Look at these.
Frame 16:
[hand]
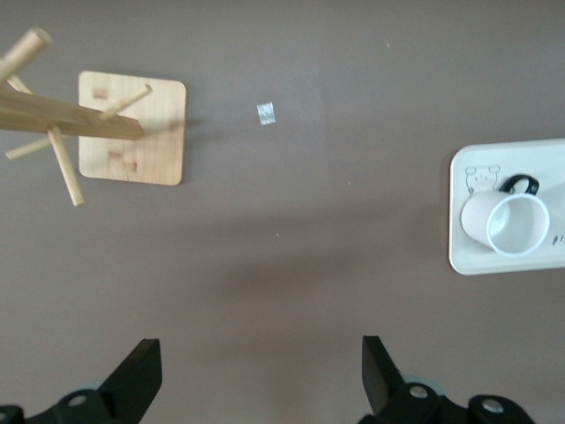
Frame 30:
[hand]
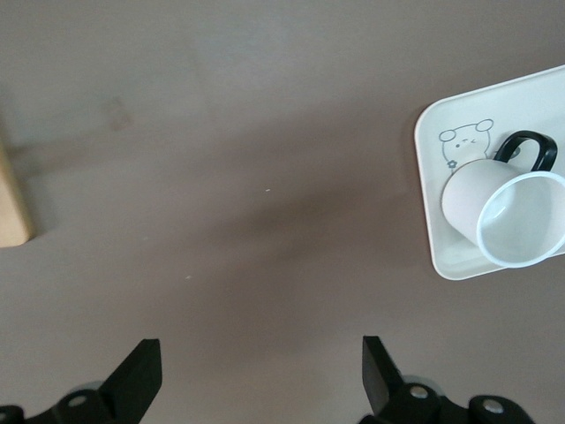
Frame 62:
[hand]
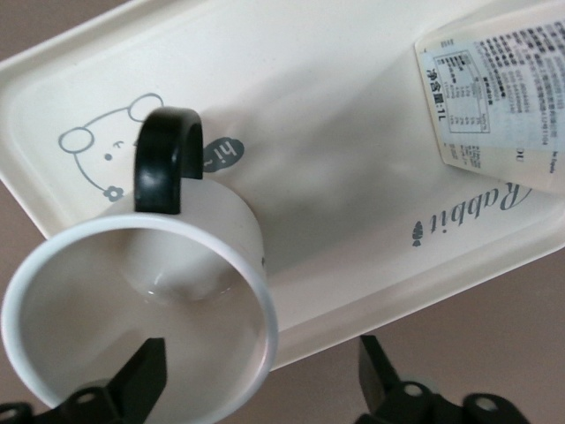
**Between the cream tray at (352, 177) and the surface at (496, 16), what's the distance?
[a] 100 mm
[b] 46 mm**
[a]

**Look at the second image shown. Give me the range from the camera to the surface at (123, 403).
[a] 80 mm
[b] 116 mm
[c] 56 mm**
[b]

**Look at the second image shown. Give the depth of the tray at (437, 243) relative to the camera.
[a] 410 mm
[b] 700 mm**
[a]

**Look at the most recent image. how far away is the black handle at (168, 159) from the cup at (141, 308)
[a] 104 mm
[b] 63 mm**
[a]

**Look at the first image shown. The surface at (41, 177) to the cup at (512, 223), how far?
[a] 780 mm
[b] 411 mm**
[a]

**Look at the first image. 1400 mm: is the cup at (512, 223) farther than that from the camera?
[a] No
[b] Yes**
[a]

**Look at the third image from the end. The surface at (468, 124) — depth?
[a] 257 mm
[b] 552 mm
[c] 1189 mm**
[b]

